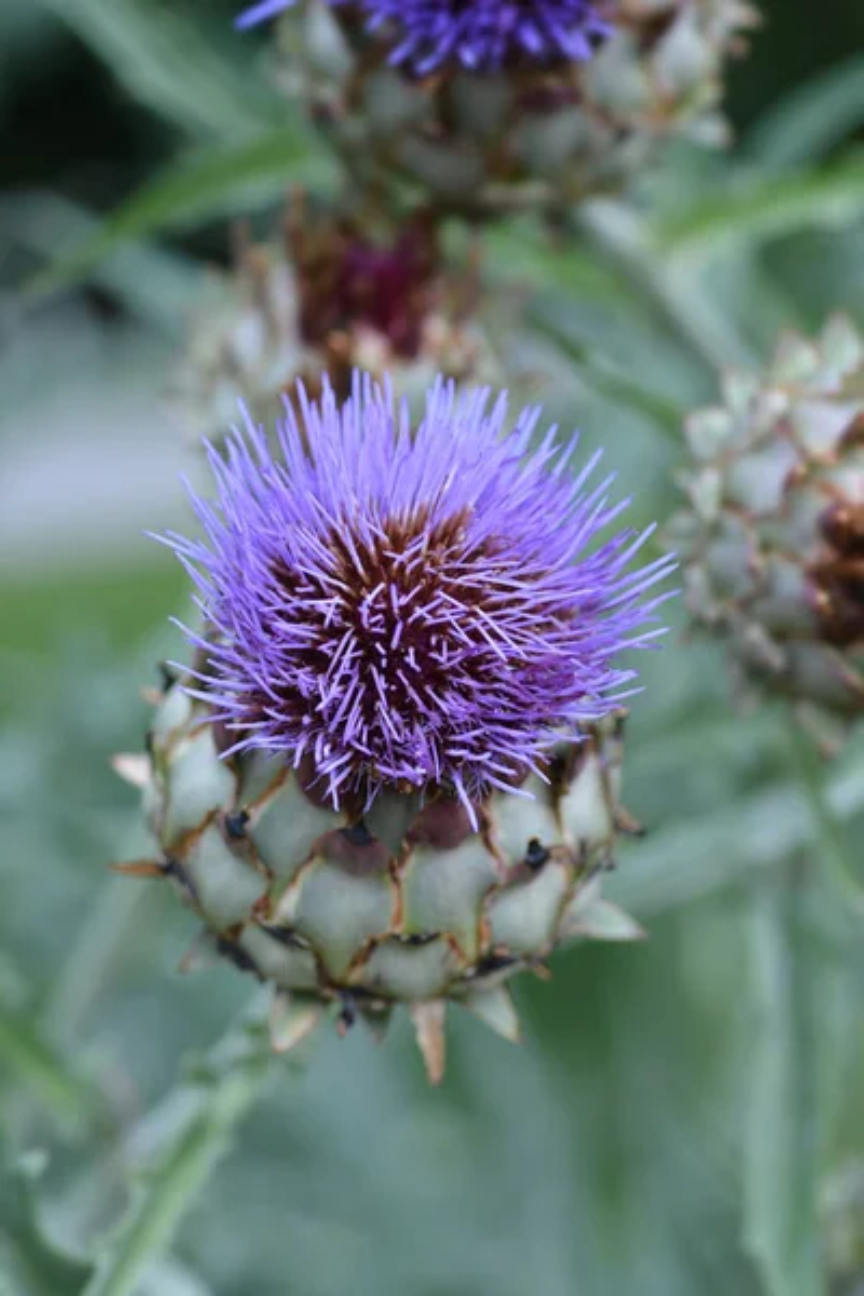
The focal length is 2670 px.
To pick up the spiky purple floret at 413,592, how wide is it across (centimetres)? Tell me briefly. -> 6.8cm, roughly.
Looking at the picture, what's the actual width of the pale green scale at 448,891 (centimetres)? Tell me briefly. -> Close to 1.5cm.
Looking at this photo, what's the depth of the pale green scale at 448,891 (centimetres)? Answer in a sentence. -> The pale green scale at 448,891 sits about 38.3cm away.
